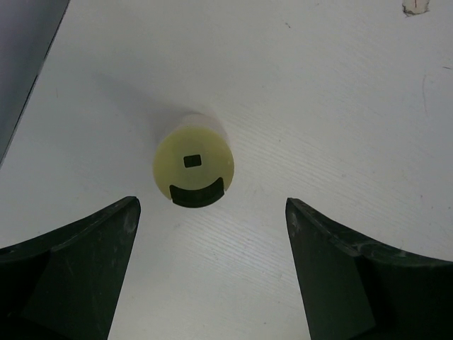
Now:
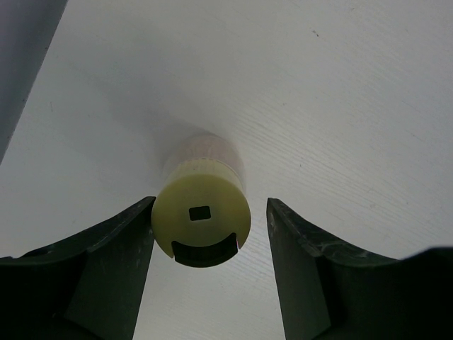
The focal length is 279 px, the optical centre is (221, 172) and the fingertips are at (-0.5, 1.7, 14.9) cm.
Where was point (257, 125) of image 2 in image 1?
[241, 106]
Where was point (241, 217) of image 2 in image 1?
[226, 164]
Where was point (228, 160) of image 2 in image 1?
[217, 128]
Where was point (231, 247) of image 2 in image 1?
[219, 190]
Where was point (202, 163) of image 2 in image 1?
[194, 123]
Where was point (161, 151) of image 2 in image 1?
[155, 130]
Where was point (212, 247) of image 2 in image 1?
[204, 190]
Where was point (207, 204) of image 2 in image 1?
[198, 153]
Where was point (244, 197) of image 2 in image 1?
[228, 148]
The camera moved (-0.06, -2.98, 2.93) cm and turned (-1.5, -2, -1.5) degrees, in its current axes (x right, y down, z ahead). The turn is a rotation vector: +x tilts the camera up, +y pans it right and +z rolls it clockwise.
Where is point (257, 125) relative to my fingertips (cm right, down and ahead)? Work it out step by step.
In image 1: (241, 106)
Lens distortion: small
With the camera's turn undone = (241, 106) rotated by (1.5, 2, 1.5) degrees = (253, 99)
Disparity in y = 99 - 125 = -26 px
Pixels from centre = 99 - 172 = -73 px
Depth = (focal length · move down - pixels from centre · move ahead) / disparity = (279 · (-2.98) - (-73) · 2.93) / (-26) = (-831.42 - (-213.89)) / (-26) = -617.53 / (-26) = 23.8 cm
Right of the camera = (x - centre x) · depth / focal length = (257 - 221) · 23.8 / 279 = 3.1 cm
Down from the camera = (y - centre y) · depth / focal length = (125 - 172) · 23.8 / 279 = -4.0 cm
Offset = (right, down, depth) - fingertips = (3.1, -4.0, 23.8) - (-0.5, 1.7, 14.9) = (3.6, -5.7, 8.9) cm
Between the fingers? no
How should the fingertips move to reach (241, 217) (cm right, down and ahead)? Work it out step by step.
In image 1: (226, 164)
Lens distortion: small
With the camera's turn undone = (226, 164) rotated by (1.5, 2, 1.5) degrees = (236, 157)
Disparity in y = 157 - 217 = -60 px
Pixels from centre = 157 - 172 = -15 px
Depth = (focal length · move down - pixels from centre · move ahead) / disparity = (279 · (-2.98) - (-15) · 2.93) / (-60) = (-831.42 - (-43.95)) / (-60) = -787.47 / (-60) = 13.1 cm
Right of the camera = (x - centre x) · depth / focal length = (241 - 221) · 13.1 / 279 = 0.9 cm
Down from the camera = (y - centre y) · depth / focal length = (217 - 172) · 13.1 / 279 = 2.1 cm
Offset = (right, down, depth) - fingertips = (0.9, 2.1, 13.1) - (-0.5, 1.7, 14.9) = (1.4, 0.4, -1.8) cm
Between the fingers? maybe
